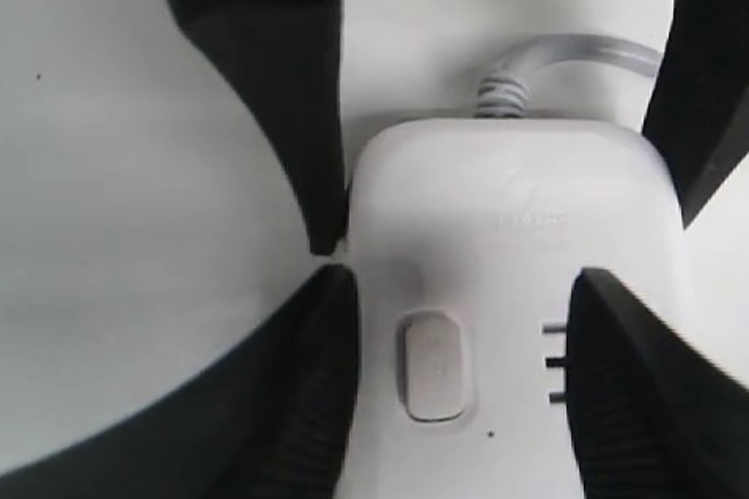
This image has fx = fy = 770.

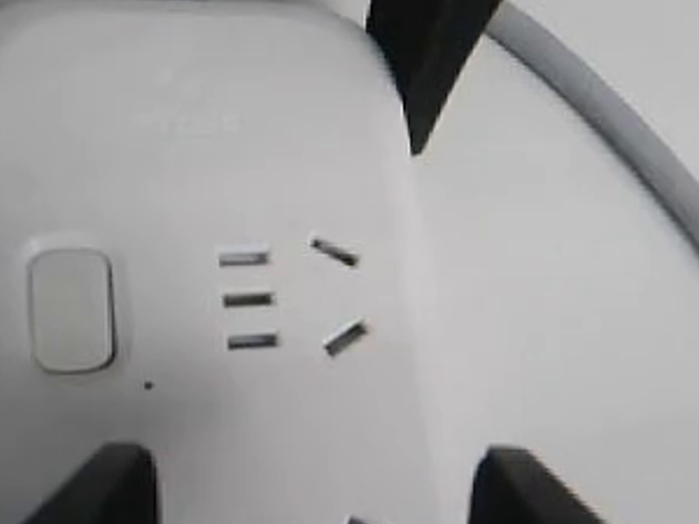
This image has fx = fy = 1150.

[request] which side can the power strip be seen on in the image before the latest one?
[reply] right
